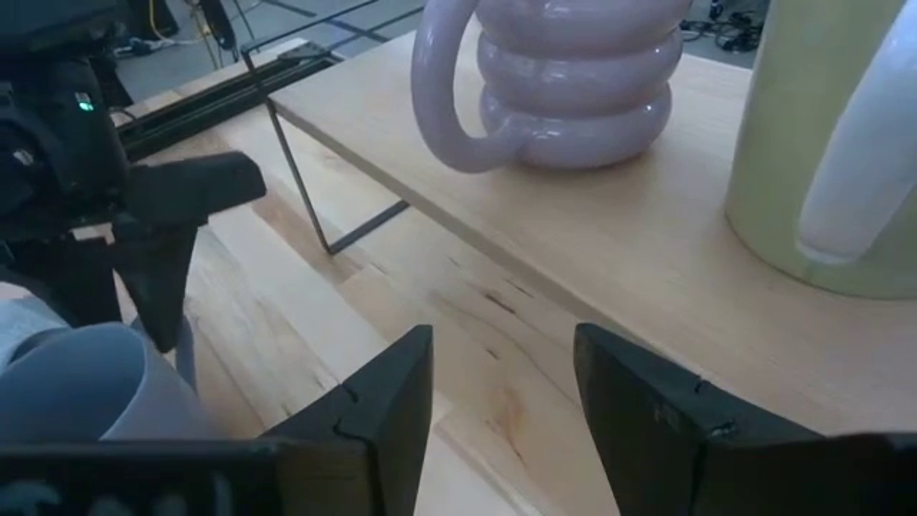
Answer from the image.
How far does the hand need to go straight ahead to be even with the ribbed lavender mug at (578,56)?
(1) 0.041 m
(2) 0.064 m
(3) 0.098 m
3
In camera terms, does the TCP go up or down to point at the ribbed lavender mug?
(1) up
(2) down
1
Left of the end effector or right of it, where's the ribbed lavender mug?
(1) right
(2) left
1
